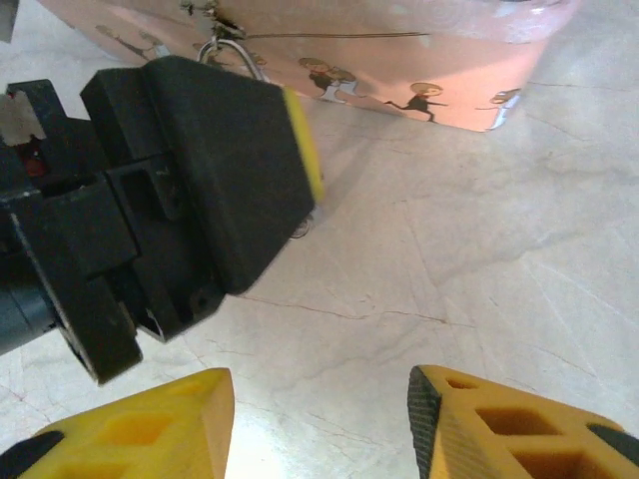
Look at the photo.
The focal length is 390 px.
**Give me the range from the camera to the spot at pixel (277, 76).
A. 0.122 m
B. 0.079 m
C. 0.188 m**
C. 0.188 m

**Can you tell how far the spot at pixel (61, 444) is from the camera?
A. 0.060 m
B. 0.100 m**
A. 0.060 m

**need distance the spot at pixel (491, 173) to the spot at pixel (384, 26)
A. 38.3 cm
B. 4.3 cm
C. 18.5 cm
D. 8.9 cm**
D. 8.9 cm

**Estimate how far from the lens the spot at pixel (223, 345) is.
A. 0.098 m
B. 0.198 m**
B. 0.198 m

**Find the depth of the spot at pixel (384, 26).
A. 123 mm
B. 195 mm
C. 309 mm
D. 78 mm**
A. 123 mm

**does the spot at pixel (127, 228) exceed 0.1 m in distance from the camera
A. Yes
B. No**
B. No

